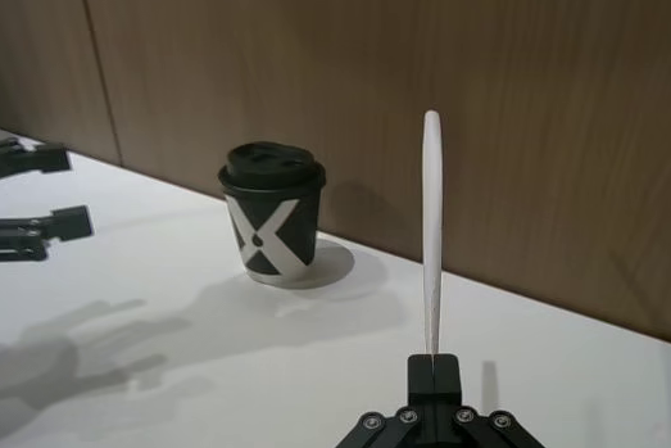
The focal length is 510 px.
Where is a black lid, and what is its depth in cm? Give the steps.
Pixel: (259, 166)
Edges: (227, 165), (320, 165)
Size in pixels = 320 − 227 = 93 px
Real size ≈ 7.4 cm
Distance = focal length × real size ÷ size in pixels = 510 × 7.4 ÷ 93 = 40.6 cm
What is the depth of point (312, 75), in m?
0.471
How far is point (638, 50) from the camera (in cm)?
33.5
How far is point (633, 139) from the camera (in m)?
0.360
